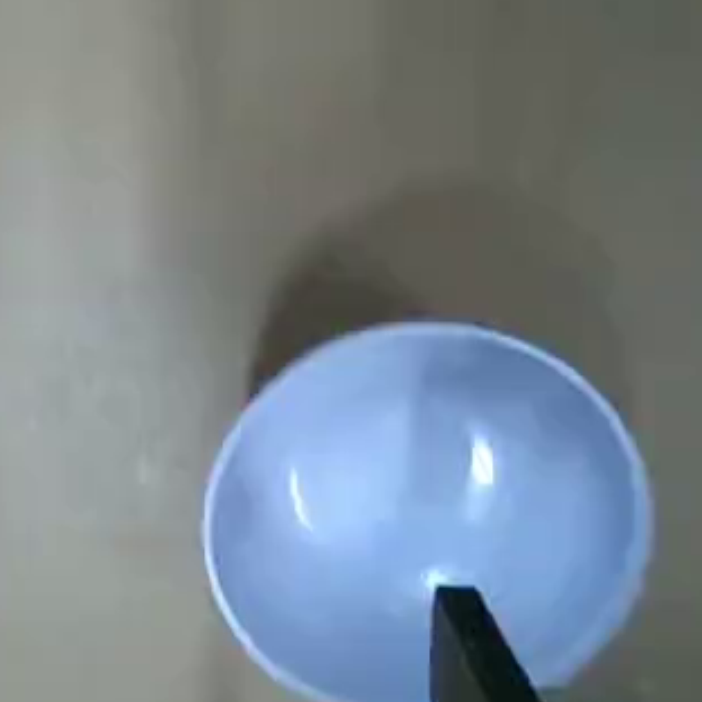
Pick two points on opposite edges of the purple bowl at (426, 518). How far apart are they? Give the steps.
True size ≈ 13.4 cm
Edge pixels: (212, 585), (638, 453)
Size in pixels = √((638 − 212)² + (585 − 453)²) = 446 px
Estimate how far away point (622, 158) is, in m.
0.285
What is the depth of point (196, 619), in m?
0.335
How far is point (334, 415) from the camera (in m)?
0.294
